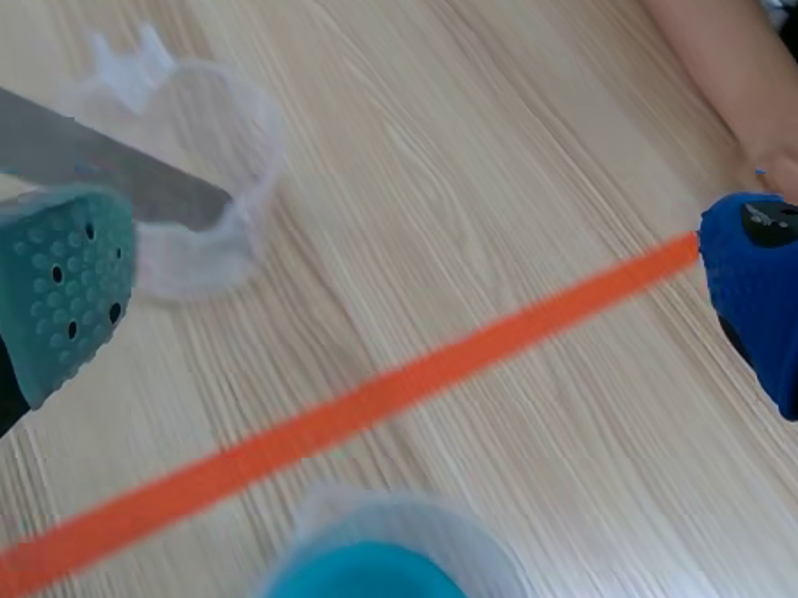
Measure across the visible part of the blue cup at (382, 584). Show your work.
Real size ≈ 6.8 cm
Edge pixels: (272, 584), (456, 584)
Size in the image = 456 - 272 = 184 px
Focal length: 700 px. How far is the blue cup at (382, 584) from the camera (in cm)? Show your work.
Distance from the camera = focal length × real size / size in the image = 700 × 6.8 / 184 = 25.9 cm
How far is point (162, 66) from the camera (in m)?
0.315
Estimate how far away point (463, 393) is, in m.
0.346
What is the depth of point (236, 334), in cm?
33.6
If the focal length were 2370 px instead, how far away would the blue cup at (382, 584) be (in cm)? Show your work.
Distance from the camera = focal length × real size / size in the image = 2370 × 6.8 / 184 = 87.6 cm
